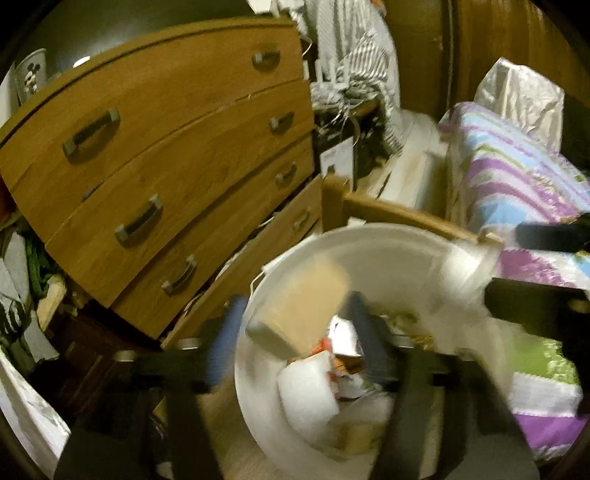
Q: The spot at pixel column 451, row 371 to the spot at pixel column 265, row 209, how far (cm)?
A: Roughly 64.0 cm.
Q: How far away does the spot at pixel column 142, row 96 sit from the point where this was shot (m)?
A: Roughly 0.244 m.
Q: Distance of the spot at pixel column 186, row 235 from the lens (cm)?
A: Roughly 44.9 cm.
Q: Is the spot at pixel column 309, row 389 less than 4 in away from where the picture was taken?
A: No.
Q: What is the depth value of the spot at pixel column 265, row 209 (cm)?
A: Roughly 66.2 cm.
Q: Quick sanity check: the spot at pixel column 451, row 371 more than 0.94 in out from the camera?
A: Yes.
